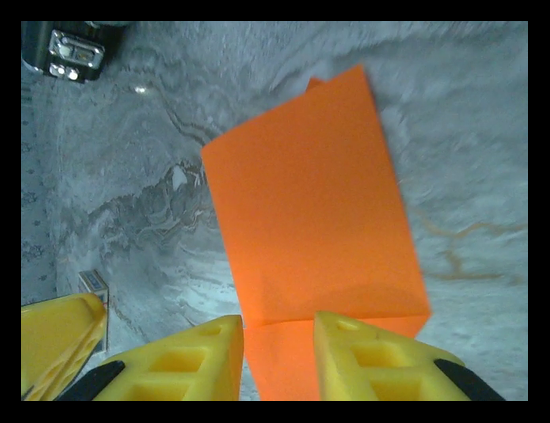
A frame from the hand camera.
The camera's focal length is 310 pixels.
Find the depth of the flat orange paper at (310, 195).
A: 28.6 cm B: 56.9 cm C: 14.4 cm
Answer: C
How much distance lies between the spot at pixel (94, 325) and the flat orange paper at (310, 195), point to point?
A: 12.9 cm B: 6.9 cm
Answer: A
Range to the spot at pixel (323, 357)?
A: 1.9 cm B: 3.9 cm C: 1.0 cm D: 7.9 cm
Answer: D
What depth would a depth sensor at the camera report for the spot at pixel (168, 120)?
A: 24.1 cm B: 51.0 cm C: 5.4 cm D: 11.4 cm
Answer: A
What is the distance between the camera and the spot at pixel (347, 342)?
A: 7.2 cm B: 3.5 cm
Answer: A
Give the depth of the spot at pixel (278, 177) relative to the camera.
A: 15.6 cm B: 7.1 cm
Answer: A
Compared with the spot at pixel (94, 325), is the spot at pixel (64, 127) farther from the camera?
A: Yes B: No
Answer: A
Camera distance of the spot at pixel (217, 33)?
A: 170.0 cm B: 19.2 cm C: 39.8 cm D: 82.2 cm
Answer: B
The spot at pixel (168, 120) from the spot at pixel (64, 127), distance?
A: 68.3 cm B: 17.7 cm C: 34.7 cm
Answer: C
